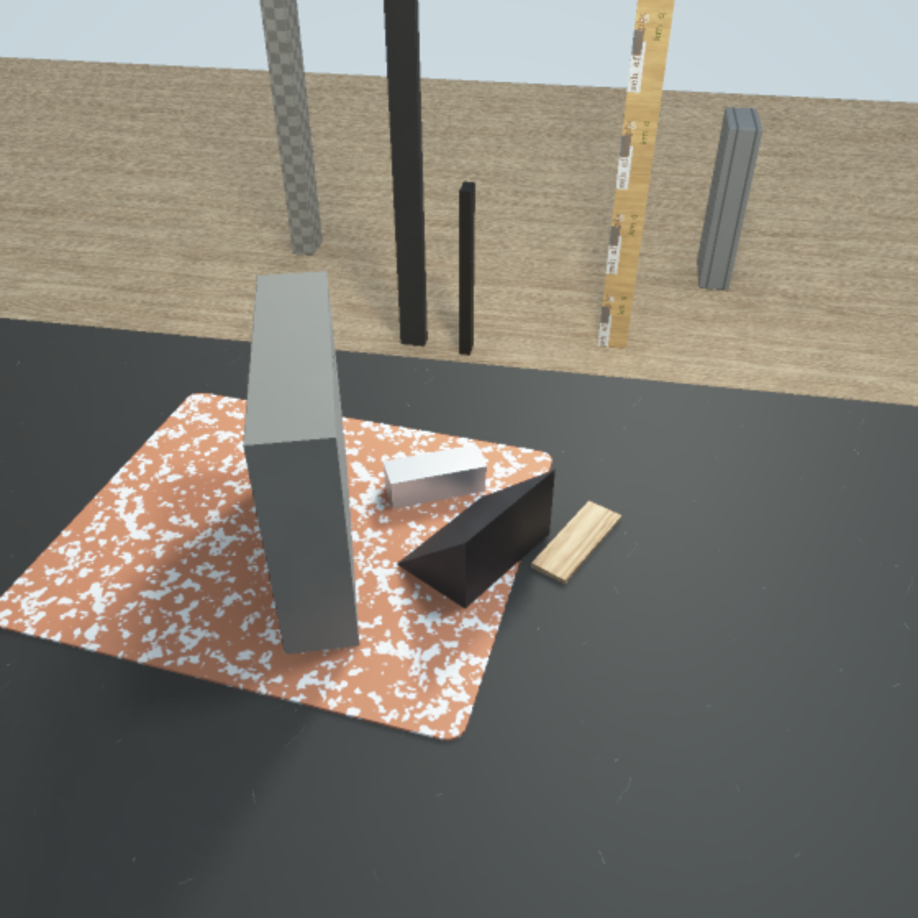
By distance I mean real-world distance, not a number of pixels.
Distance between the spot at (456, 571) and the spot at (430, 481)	4 in
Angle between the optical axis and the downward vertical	51 deg
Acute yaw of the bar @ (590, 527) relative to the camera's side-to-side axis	54 deg
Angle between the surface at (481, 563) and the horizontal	90 deg
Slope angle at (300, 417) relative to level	0 deg
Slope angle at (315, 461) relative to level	90 deg
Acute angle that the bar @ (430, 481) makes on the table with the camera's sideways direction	16 deg
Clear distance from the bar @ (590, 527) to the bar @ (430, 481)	3 in
